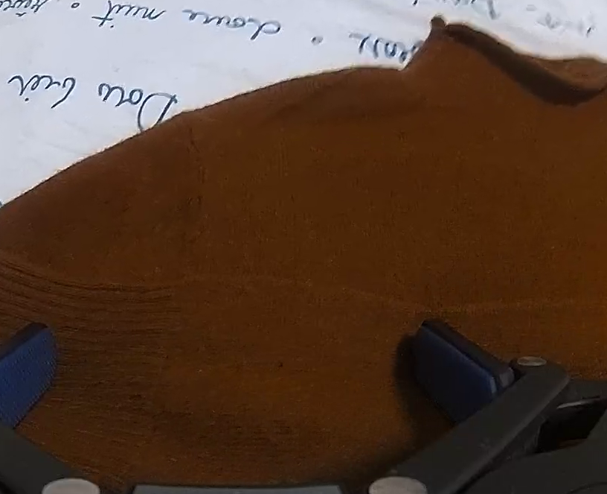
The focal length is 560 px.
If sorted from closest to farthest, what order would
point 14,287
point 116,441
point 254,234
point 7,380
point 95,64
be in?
point 7,380 → point 116,441 → point 14,287 → point 254,234 → point 95,64

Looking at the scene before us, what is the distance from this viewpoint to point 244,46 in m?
0.24

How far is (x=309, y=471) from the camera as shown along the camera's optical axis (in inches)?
4.93

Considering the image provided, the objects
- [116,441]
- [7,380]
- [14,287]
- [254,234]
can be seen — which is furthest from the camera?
[254,234]

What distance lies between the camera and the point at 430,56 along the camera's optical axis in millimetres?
239

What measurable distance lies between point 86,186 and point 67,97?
67 millimetres

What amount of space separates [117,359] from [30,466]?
0.252 ft

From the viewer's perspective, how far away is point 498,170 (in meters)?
0.20

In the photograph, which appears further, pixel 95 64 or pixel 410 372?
pixel 95 64

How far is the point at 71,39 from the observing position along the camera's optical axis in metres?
0.24

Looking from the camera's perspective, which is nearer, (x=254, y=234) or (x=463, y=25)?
(x=254, y=234)

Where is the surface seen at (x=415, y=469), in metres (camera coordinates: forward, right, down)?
(0.069, 0.015, 0.029)

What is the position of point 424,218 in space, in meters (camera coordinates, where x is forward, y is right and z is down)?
(0.178, 0.039, -0.009)

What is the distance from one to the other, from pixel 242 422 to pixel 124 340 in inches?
1.55

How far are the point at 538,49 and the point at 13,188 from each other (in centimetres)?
25.6

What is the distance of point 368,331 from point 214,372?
4.2 centimetres

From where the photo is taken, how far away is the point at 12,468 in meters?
0.06

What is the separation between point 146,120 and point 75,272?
0.08 metres

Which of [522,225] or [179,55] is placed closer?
[522,225]

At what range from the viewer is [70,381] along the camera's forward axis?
134 mm

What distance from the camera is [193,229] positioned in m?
0.17

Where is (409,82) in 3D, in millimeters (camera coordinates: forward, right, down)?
(226, 46, -68)

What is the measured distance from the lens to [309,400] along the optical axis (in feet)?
0.45
